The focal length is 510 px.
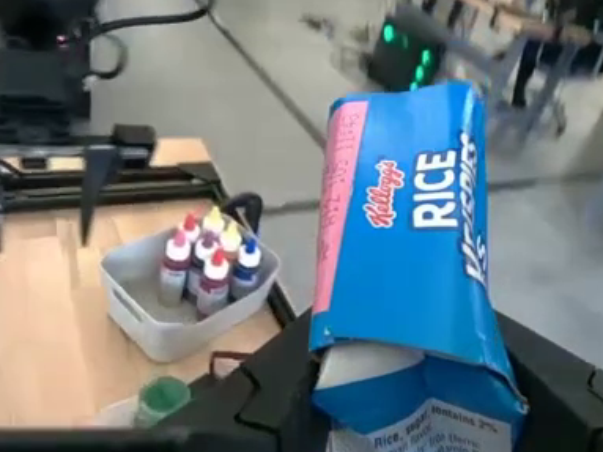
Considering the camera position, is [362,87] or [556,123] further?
[556,123]

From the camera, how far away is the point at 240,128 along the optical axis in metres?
2.843

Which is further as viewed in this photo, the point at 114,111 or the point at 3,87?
the point at 114,111

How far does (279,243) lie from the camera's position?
7.130 feet

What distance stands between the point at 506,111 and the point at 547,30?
639 mm

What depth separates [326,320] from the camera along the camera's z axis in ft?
0.267

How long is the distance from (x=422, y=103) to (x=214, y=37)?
12.965ft

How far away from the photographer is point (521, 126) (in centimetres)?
370.2

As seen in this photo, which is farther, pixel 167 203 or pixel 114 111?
pixel 114 111

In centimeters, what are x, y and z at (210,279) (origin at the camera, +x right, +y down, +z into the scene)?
(-10.8, 6.5, 63.6)

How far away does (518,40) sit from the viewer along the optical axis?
3.062 m

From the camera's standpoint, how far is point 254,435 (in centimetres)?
5.6

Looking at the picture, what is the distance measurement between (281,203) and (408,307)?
2.328 meters

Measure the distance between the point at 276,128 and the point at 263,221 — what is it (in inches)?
33.70

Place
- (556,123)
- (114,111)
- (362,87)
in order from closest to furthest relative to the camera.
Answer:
(114,111)
(362,87)
(556,123)

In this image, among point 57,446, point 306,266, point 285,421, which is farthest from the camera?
point 306,266

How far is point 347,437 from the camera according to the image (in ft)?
0.274

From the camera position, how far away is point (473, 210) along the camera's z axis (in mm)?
88

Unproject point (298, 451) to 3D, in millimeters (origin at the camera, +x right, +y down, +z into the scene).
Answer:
(0, 31, 70)

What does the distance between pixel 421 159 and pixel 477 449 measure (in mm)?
52

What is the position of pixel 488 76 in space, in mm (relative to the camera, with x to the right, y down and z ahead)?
(1247, -993, 3303)

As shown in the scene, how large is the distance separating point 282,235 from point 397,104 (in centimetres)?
211.2

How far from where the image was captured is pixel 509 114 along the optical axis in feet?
11.584
